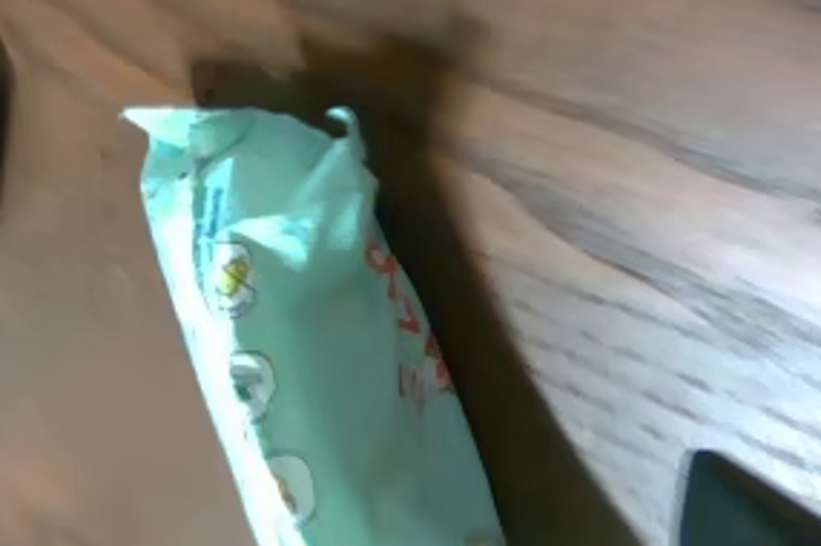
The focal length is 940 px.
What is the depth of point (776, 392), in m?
0.128
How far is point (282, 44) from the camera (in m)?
0.183
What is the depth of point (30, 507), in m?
0.397
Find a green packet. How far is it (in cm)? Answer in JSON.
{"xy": [302, 320], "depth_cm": 15.3}
